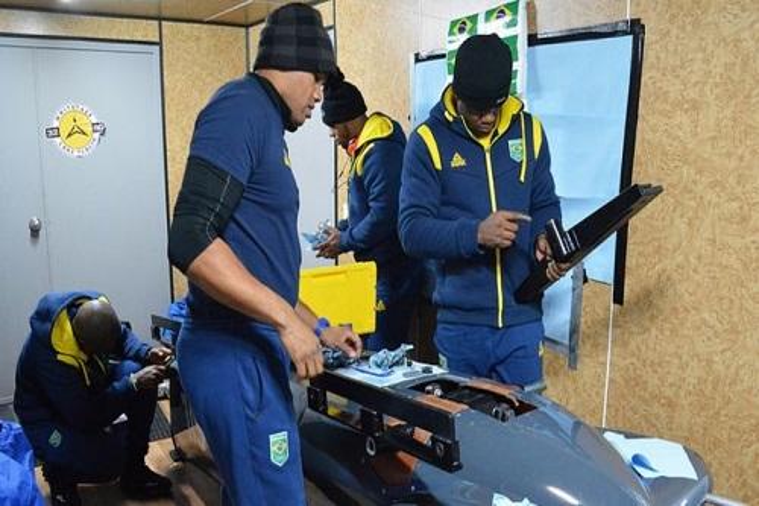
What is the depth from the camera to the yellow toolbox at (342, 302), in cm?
248.0
